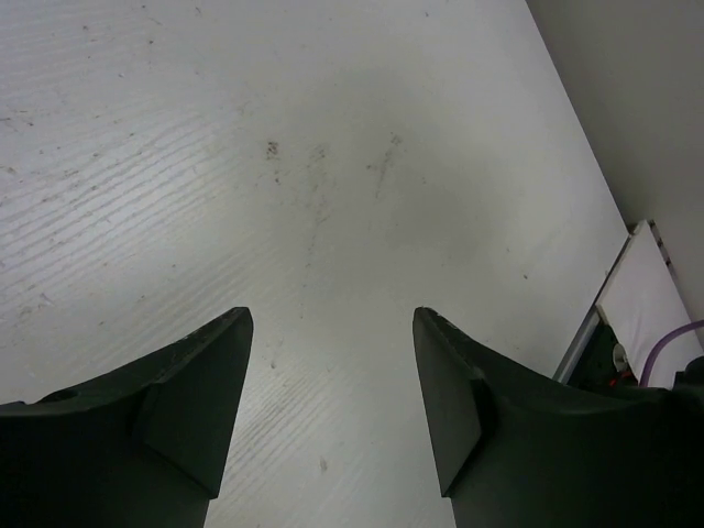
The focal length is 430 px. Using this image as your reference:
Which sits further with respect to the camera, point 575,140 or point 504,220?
point 575,140

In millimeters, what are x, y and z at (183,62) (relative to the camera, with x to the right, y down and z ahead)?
(-81, -104, 213)

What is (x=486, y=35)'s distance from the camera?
387 millimetres

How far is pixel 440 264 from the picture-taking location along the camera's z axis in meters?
0.302

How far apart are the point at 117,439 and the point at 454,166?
30.8 cm

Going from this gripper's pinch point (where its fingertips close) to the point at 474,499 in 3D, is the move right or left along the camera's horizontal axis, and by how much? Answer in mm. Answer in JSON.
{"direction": "right", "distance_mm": 30}

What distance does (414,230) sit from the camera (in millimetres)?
292

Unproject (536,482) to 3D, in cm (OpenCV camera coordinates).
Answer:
(2.7, 3.0, 6.0)

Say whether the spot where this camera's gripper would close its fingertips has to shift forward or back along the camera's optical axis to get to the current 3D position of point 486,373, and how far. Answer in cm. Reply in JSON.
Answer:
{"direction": "back", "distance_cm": 6.3}

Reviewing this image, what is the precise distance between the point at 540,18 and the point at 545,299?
31.7 centimetres

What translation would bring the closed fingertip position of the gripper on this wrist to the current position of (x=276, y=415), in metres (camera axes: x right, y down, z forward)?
(-0.029, 0.056, 0.065)

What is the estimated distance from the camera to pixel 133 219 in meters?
0.189

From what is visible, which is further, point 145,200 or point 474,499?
point 145,200

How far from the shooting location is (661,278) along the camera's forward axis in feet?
1.733

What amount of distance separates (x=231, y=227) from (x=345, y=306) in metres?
0.079

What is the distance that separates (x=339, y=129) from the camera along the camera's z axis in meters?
0.267

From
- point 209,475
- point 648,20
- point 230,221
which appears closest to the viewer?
point 209,475

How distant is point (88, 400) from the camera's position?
72 mm

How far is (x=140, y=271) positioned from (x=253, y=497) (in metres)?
0.117

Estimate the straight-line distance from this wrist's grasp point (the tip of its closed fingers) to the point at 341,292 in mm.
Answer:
100

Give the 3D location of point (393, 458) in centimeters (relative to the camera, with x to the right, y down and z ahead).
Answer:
(2.9, 11.1, 25.3)

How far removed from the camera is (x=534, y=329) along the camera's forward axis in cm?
35.9

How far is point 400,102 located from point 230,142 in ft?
0.458

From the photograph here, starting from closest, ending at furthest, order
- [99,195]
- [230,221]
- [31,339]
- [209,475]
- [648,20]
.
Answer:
[209,475] → [31,339] → [99,195] → [230,221] → [648,20]

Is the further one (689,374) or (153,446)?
(689,374)

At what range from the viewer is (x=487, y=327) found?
0.323 metres

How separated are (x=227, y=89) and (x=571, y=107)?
40.3 cm
